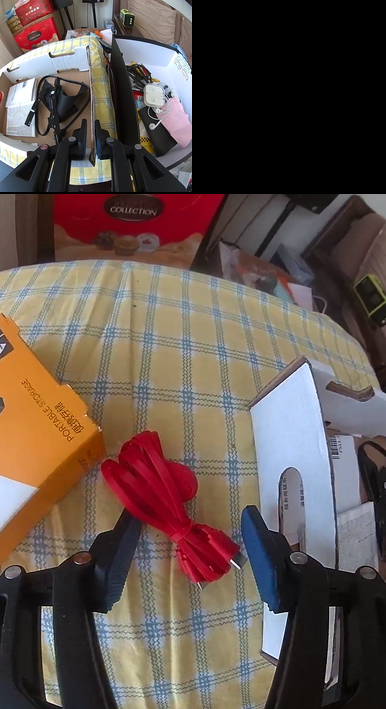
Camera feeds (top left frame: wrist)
distance from camera to the white earphone case seen at (154,94) ... 0.196 m
closer to viewer point (80,99) vs point (61,137) ... Point (61,137)
the black wall seen at (123,91) to point (78,81) dist ... 0.091 m
Distance (the white earphone case seen at (154,94), point (61,137)) ... 0.224 m
Euclidean point (90,42)–point (63,155) ... 0.294 m
point (63,155) distance from lens ... 0.053 m
